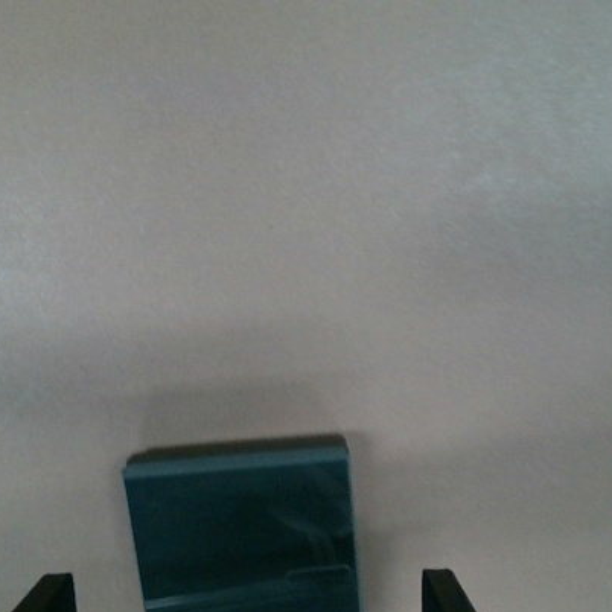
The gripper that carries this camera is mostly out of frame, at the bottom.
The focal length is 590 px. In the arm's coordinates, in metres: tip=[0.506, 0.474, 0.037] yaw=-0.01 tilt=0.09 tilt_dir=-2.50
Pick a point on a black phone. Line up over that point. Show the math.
Black phone: at (247, 554)
Going straight down, the gripper lands at: (256, 553)
Gap right in the image ≈ -0.003 m
Gap up in the image ≈ 0.000 m
Image right, in the arm's axes = (cos(yaw), sin(yaw)) = (cos(-0.01), sin(-0.01)) = (1.000, -0.010)
Image up, in the arm's axes = (-sin(yaw), cos(yaw)) = (0.010, 1.000)
Move = gap right · image right + gap up · image up = -0.003 · (1.000, -0.010) + 0.000 · (0.010, 1.000) = (-0.003, 0.000) m
Goal = tip + move = (0.506, 0.474) + (-0.003, 0.000) = (0.503, 0.474) m
Distance to move = √((-0.003)² + 0.000²) = 0.003 m
Lined up before the move (within 0.02 m)? 0.003 < 0.02, so yes
